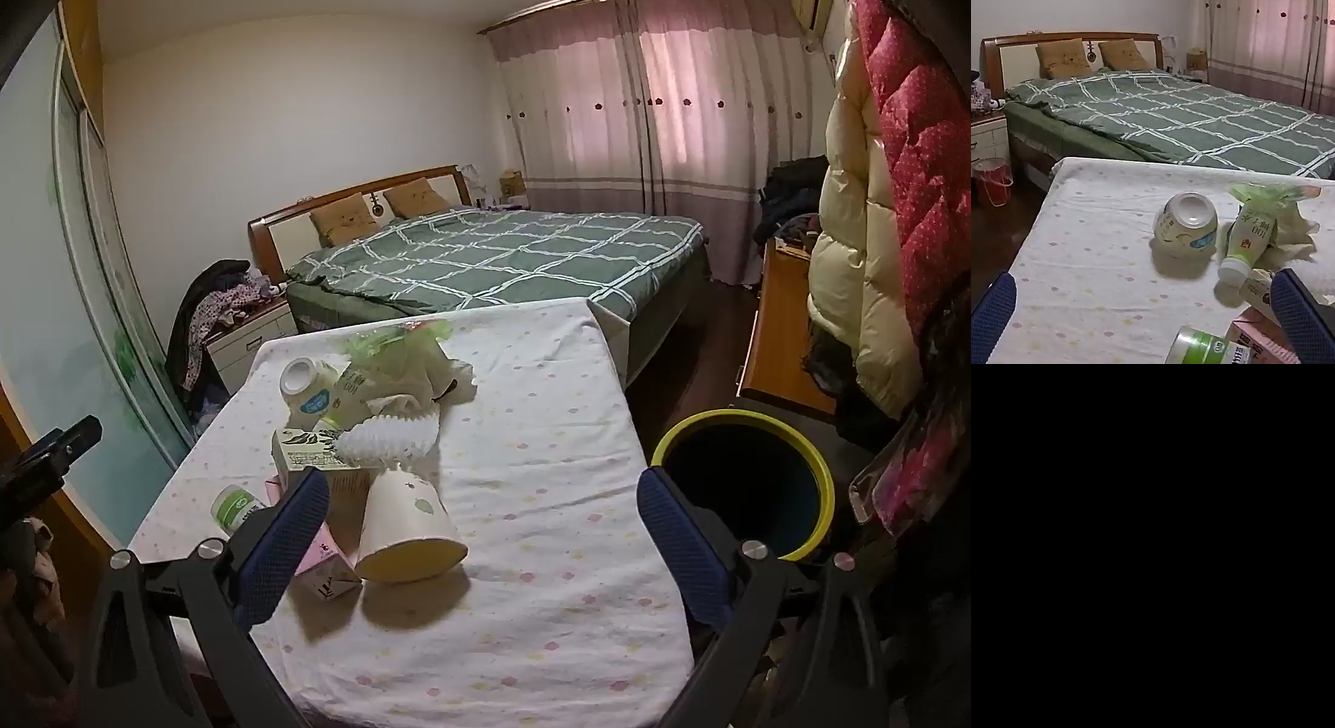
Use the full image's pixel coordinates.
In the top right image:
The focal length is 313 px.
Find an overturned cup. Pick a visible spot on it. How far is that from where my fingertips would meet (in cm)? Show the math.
Where the fingertips would meet: at (1137, 269), depth: about 13.1 cm
Overturned cup: at (1186, 226), depth: about 38.1 cm
Forward = object depth - fingertip depth = 38.1 - 13.1 = 25.0 cm
Right of the fingertips: about 5.9 cm
Down from the fingertips: about 1.2 cm
Straight-line distance = sqrt(forward^2 + right^2 + down^2) = sqrt(25.0^2 + 5.9^2 + 1.2^2) = 25.7 cm
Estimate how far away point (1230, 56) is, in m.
3.26
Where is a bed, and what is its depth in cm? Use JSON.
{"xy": [1166, 109], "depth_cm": 192.2}
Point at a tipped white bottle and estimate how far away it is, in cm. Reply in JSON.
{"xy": [1245, 242], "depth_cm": 36.5}
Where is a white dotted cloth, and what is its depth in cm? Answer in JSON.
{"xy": [1091, 362], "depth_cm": 26.6}
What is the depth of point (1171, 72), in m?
3.52
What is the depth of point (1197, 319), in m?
0.32
